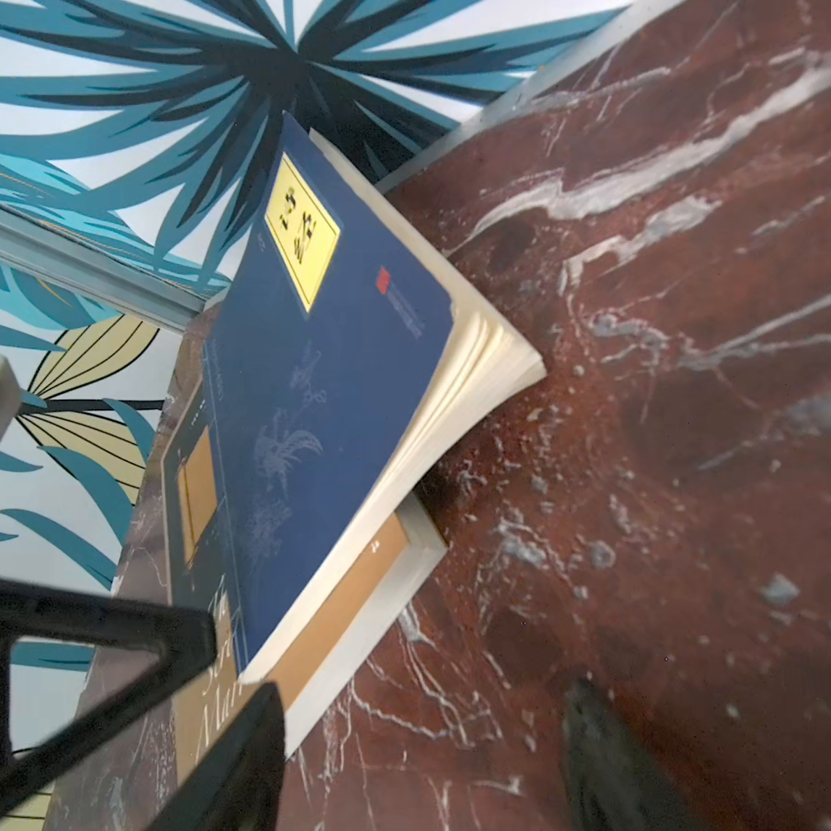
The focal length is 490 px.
What's the range from the camera to the book at (357,354)? Give it in millimeters. Answer: 140 millimeters
left shift needed to align gripper with the book at (357,354)? Answer: Yes
quick one: wrist camera frame, up or down for the fingers to point at the book at (357,354) Answer: Up
